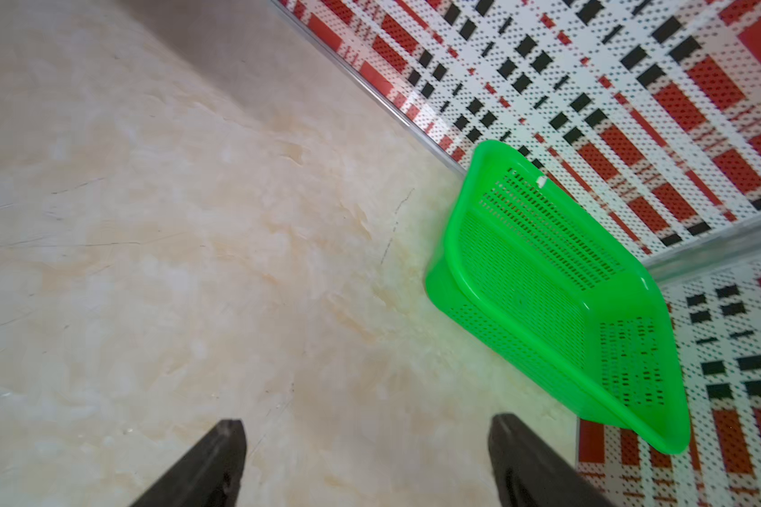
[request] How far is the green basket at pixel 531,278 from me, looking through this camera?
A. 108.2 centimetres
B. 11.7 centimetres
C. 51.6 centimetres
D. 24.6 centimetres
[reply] C
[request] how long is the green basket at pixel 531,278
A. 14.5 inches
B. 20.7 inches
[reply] A
